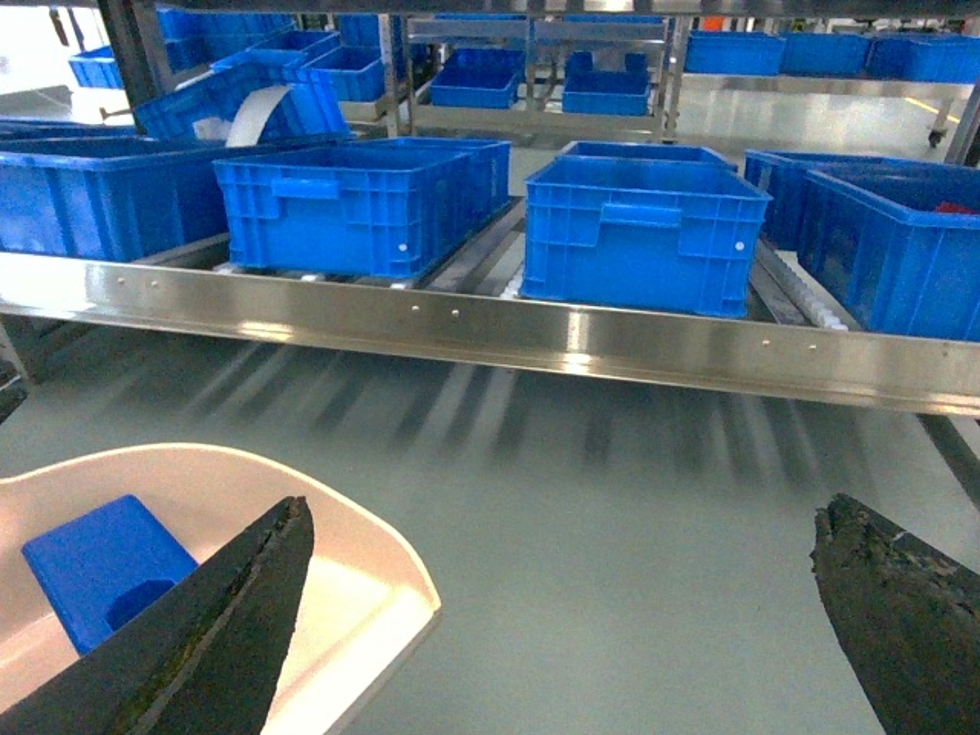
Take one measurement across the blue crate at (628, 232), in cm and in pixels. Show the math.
Real size ≈ 29.9 cm
Edge pixels: (527, 222), (753, 245)
Size in pixels = √((753 − 527)² + (245 − 222)²) = 227 px
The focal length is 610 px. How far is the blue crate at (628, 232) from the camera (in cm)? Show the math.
Distance from the camera = focal length × real size / size in pixels = 610 × 29.9 / 227 = 80.3 cm
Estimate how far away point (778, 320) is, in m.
0.829
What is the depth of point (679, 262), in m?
0.826
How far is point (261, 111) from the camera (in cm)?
125.7
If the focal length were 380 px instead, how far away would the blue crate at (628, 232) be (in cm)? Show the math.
Distance from the camera = focal length × real size / size in pixels = 380 × 29.9 / 227 = 50.1 cm
